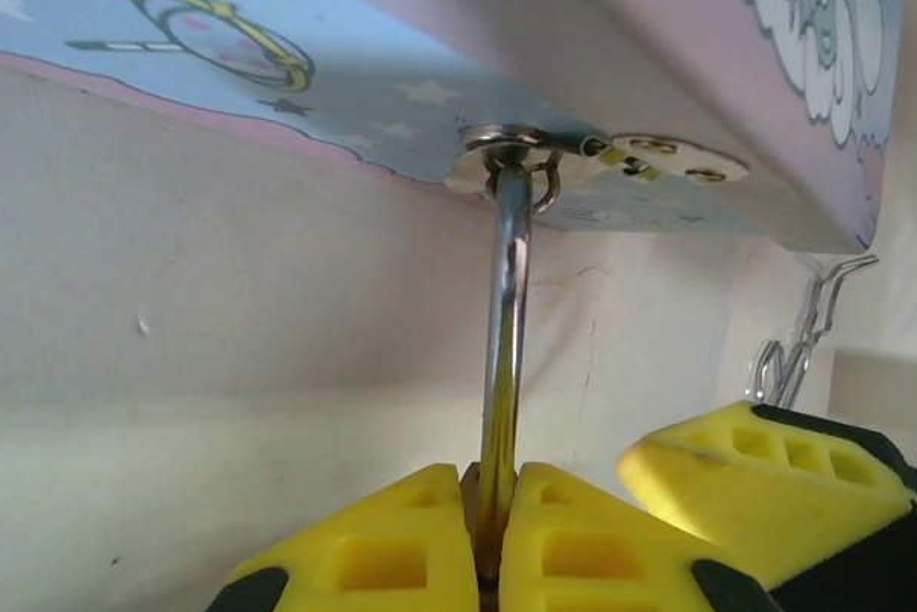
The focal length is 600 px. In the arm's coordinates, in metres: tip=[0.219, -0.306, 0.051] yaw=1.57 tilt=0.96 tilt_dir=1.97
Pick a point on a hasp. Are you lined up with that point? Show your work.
Hasp: at (516, 145)
Where the gripper would land if lowered vertically: (341, 446)
Error right in the picture ≈ -0.012 m, ignoring height (the point only appears right of the landing spot because of the viewpoint)
Error up in the picture ≈ 0.053 m
Picture right, in the arm's axes = (cos(yaw), sin(yaw)) = (cos(1.57), sin(1.57)) = (0.001, 1.000)
Picture up, in the arm's axes = (-sin(yaw), cos(yaw)) = (-1.000, 0.001)
Move = error right · picture right + error up · picture up = -0.012 · (0.001, 1.000) + 0.053 · (-1.000, 0.001) = (-0.053, -0.012) m
Target = tip + move = (0.219, -0.306) + (-0.053, -0.012) = (0.166, -0.318) m
Length of the move = √((-0.053)² + (-0.012)²) = 0.054 m
Lined up (within 0.02 m)? 0.054 ≥ 0.02, so no
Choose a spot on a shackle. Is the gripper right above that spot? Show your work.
Shackle: at (509, 309)
Where the gripper would land if lowered vertically: (341, 446)
Error right in the picture ≈ -0.014 m, ignoring height (the point only appears right of the landing spot because of the viewpoint)
Error up in the picture ≈ 0.034 m
Picture right, in the arm's axes = (cos(yaw), sin(yaw)) = (cos(1.57), sin(1.57)) = (0.001, 1.000)
Picture up, in the arm's axes = (-sin(yaw), cos(yaw)) = (-1.000, 0.001)
Move = error right · picture right + error up · picture up = -0.014 · (0.001, 1.000) + 0.034 · (-1.000, 0.001) = (-0.034, -0.014) m
Target = tip + move = (0.219, -0.306) + (-0.034, -0.014) = (0.185, -0.320) m
Length of the move = √((-0.034)² + (-0.014)²) = 0.037 m
Lined up (within 0.02 m)? 0.037 ≥ 0.02, so no
